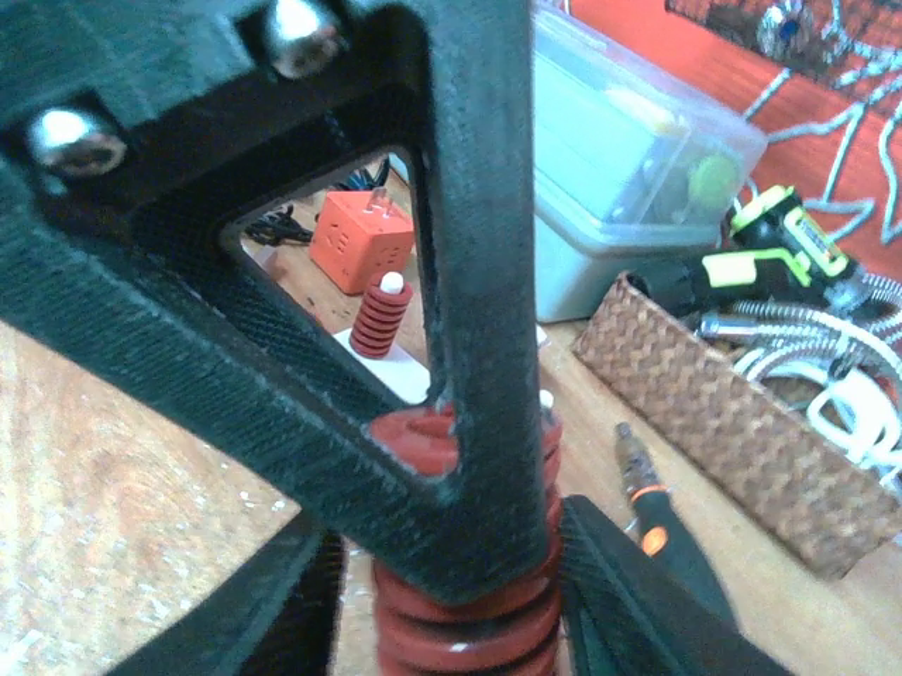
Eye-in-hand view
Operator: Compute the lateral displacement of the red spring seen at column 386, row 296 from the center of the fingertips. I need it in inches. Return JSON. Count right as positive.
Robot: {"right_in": -1.7}
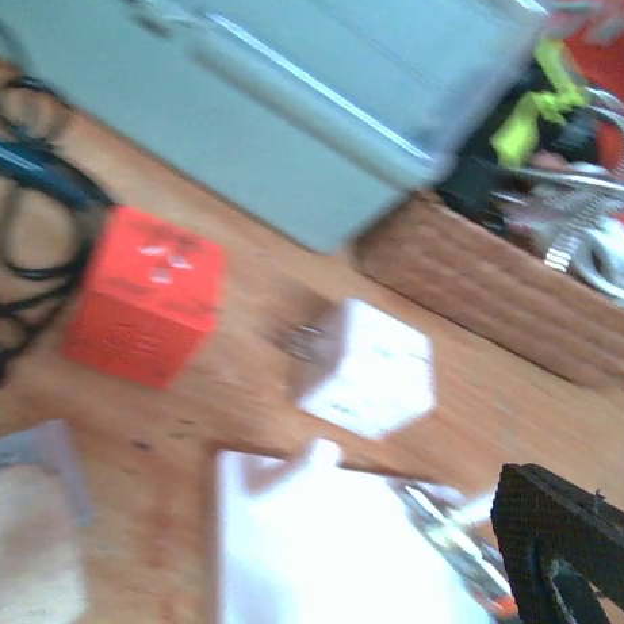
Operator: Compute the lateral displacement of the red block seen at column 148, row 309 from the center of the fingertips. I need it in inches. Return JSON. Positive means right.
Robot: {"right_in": -1.6}
